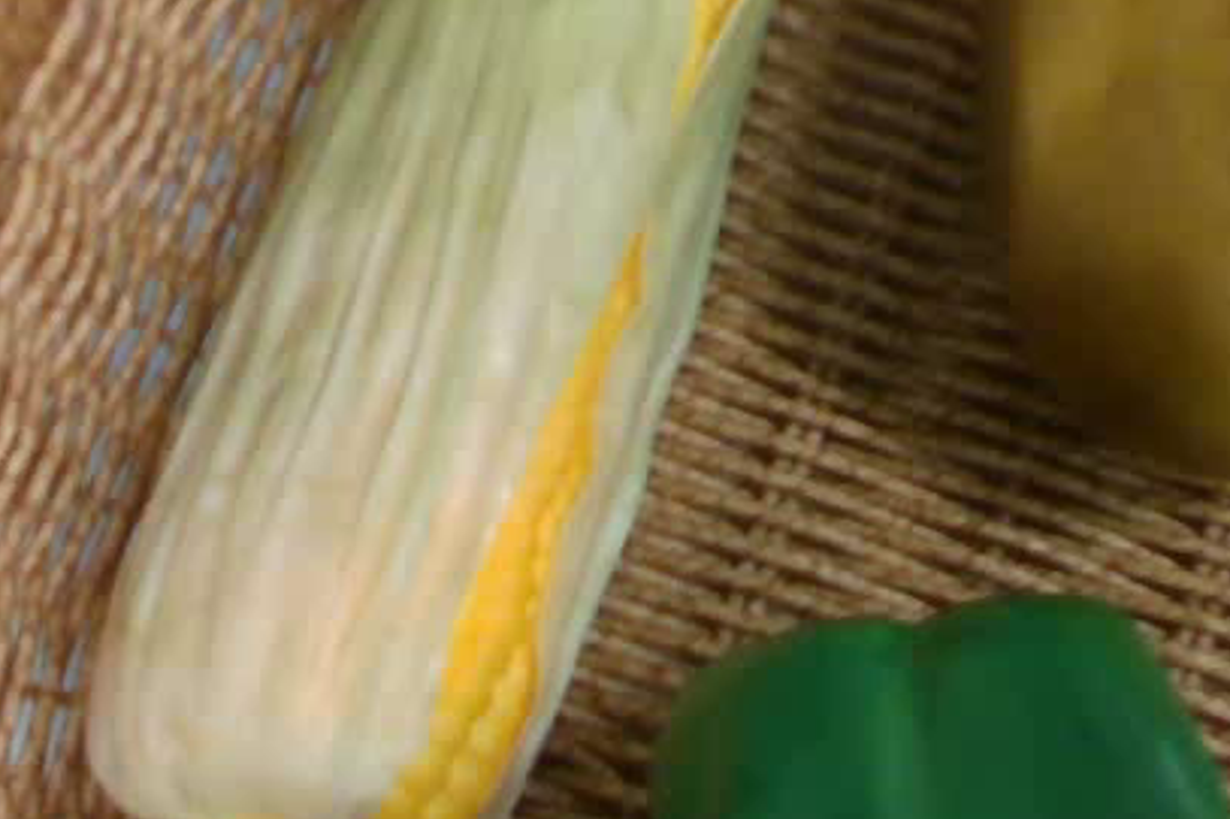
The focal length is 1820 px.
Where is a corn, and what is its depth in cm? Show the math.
Pixel: (373, 551)
Endpoints: (203, 377), (621, 543)
Span in pixels = √((621 - 203)² + (543 - 377)²) = 450 px
Actual span ≈ 5.4 cm
Distance from the camera = focal length × actual span / span in pixels = 1820 × 5.4 / 450 = 21.8 cm
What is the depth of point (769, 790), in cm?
19.1
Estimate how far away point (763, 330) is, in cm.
25.7
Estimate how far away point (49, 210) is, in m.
0.257
